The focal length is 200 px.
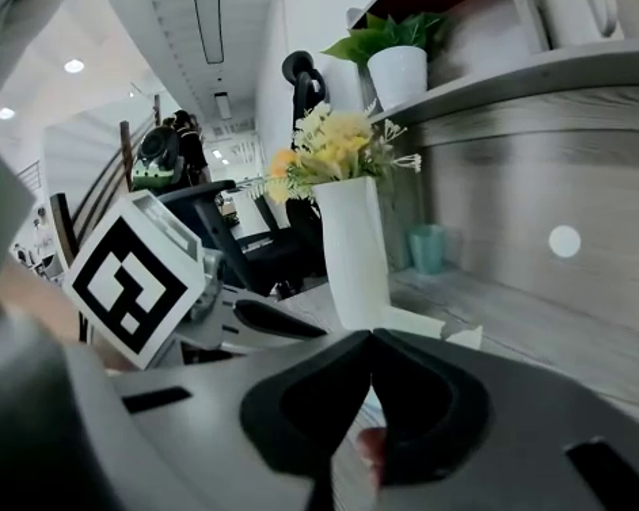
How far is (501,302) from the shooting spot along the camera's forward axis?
0.262 meters

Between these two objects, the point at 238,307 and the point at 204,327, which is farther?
the point at 238,307

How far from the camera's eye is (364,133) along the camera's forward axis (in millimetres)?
221

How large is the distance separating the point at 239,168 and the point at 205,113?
5.628ft

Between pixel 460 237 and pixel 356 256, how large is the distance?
25.9 cm

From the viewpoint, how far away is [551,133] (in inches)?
5.22

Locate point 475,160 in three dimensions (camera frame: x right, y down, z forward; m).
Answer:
(0.269, -0.165, 0.269)

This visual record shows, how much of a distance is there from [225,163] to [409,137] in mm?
5710

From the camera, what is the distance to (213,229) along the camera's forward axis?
1.884ft

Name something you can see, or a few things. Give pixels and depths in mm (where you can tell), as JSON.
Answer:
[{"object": "white mug", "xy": [578, 6]}, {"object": "pack", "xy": [438, 327]}, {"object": "potted plant", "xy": [396, 68], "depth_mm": 227}]

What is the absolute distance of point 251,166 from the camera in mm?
5077

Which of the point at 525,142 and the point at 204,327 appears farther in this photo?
the point at 525,142

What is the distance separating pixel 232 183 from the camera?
1.796 feet

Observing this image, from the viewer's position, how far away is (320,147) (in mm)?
231

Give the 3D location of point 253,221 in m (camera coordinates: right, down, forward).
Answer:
(-0.406, -0.198, 1.248)

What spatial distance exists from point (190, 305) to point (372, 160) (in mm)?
238

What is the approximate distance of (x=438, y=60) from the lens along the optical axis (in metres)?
0.241

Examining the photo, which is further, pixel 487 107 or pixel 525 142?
pixel 487 107
